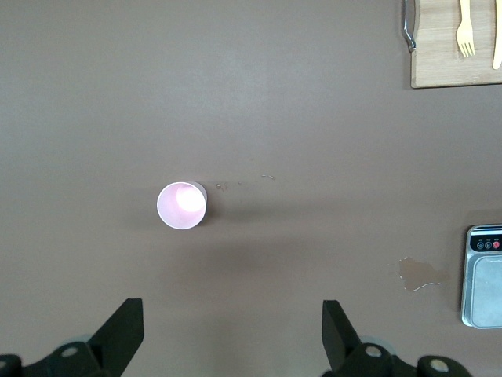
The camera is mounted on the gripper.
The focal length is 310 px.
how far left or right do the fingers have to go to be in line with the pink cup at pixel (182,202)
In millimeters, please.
Probably 119 millimeters to the left.

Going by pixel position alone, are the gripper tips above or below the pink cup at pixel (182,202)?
In the photo, the gripper tips are below the pink cup at pixel (182,202).

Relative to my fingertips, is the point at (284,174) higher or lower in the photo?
In the photo, the point at (284,174) appears higher than the fingertips.

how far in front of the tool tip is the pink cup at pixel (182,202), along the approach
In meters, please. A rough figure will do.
0.39 meters.

